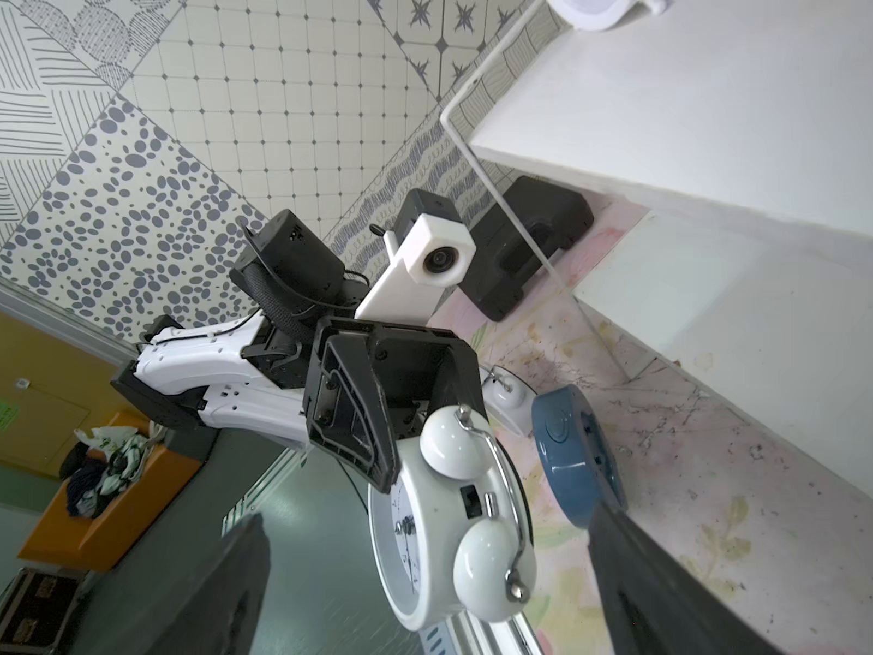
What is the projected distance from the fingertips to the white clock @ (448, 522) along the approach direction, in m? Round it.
0.04
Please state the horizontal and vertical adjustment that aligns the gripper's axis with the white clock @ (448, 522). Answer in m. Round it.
right 0.01; down 0.04
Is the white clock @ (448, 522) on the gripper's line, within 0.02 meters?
no
